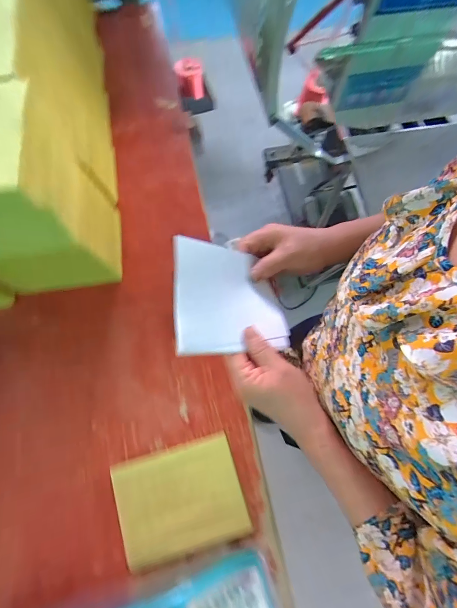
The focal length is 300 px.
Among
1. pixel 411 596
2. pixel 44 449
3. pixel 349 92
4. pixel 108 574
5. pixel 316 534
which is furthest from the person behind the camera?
pixel 316 534

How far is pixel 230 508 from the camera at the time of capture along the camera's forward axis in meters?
0.392

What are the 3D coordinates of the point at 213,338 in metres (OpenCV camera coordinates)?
(-0.016, 0.036, 0.310)

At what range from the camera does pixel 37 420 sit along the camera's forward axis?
16.93 inches

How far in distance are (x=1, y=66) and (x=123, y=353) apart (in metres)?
0.372

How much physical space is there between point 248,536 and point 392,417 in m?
0.294

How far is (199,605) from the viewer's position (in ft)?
1.018

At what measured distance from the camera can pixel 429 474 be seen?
0.603 feet

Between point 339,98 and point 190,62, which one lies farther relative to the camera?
point 190,62

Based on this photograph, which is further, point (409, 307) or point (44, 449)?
point (44, 449)

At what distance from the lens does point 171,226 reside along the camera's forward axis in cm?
51.1

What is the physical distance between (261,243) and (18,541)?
489 mm

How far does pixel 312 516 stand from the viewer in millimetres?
1092

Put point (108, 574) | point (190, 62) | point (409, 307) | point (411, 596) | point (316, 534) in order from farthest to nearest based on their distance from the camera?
point (190, 62) → point (316, 534) → point (108, 574) → point (411, 596) → point (409, 307)

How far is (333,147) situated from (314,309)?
1011 millimetres

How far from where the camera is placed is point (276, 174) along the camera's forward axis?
1458 millimetres

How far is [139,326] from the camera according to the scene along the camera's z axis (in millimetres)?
454

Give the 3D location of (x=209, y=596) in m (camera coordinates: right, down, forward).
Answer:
(-0.020, 0.308, 0.317)

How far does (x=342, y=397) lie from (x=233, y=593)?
266mm

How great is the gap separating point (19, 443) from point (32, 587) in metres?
0.167

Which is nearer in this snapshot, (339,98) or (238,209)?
(339,98)

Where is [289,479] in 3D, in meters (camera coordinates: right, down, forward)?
(0.233, 0.671, 1.149)

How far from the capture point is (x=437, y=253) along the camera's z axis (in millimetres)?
202
